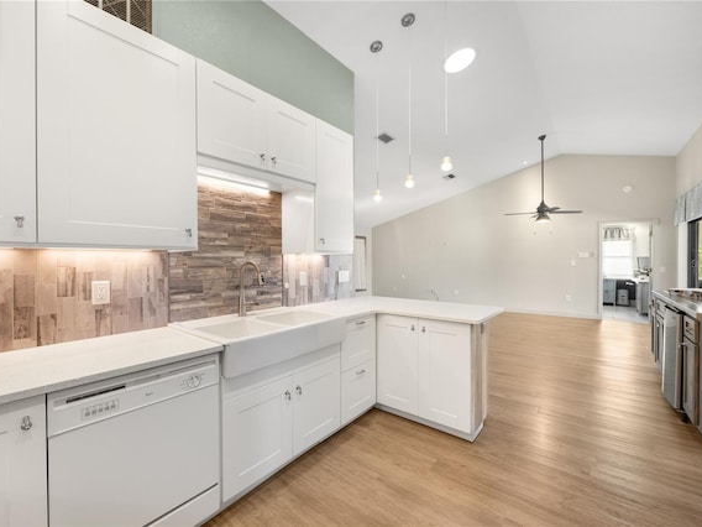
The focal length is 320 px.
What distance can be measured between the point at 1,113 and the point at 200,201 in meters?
0.99

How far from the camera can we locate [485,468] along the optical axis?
2.06m

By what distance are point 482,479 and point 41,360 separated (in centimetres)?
234

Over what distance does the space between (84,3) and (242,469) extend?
231 centimetres

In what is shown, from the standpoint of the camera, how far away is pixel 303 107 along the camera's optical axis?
8.98 feet

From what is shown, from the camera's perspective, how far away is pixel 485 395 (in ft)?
8.35

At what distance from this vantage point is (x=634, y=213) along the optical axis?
6.50 metres

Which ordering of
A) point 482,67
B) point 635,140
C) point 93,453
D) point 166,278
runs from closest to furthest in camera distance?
point 93,453
point 166,278
point 482,67
point 635,140

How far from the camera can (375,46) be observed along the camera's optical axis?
295 centimetres

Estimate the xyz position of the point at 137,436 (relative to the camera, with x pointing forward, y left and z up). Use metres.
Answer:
(1.27, 0.87, -0.70)

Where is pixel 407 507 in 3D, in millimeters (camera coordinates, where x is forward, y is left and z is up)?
(1716, -295, -1297)

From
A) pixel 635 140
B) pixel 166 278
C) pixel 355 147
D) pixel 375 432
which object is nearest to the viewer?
pixel 166 278

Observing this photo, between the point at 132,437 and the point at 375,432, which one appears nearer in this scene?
the point at 132,437

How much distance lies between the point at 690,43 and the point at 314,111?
349cm

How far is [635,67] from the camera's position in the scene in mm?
3469

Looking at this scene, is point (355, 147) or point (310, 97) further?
point (355, 147)

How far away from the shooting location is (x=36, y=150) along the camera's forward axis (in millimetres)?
1212

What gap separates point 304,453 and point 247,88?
2399 mm

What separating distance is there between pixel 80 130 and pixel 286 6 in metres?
1.91

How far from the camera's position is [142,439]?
128 centimetres

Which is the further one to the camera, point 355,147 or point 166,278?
point 355,147

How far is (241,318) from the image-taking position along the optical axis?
216 centimetres

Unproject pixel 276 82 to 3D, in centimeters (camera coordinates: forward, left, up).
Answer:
(250, 59, 142)
